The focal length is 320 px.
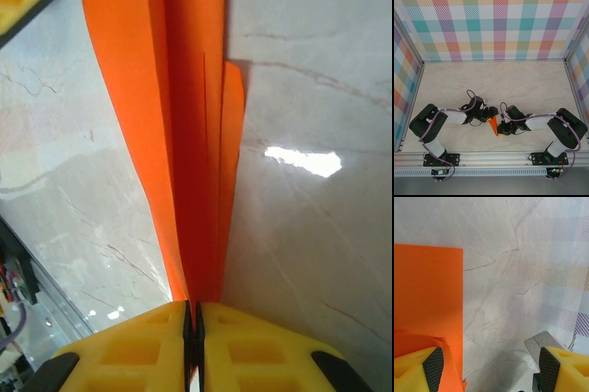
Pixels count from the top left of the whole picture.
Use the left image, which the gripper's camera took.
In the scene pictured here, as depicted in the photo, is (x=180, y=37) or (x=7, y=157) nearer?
(x=180, y=37)

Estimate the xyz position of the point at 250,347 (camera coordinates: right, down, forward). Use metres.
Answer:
(0.012, 0.033, 0.069)

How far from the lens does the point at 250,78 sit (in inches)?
2.36

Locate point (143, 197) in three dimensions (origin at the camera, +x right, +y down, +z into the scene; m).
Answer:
(-0.017, 0.000, 0.103)

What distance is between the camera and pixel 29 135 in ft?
0.53

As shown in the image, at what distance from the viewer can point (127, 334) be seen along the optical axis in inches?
2.74

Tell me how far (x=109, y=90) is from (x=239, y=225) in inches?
2.10

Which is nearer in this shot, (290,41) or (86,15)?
(290,41)

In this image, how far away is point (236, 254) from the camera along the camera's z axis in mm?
81

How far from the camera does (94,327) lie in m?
0.21

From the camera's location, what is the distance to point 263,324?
73mm

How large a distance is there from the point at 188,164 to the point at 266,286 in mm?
35

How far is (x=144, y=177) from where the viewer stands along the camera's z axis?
0.10m

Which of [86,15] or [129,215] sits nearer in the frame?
[86,15]

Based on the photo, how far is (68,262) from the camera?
0.635 ft

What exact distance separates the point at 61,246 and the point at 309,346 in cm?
16.6

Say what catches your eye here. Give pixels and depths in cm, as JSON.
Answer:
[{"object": "paper plane", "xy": [193, 164], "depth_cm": 7.6}, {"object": "tabletop", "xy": [340, 245], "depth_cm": 5.9}]

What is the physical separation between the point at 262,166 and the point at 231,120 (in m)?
0.01
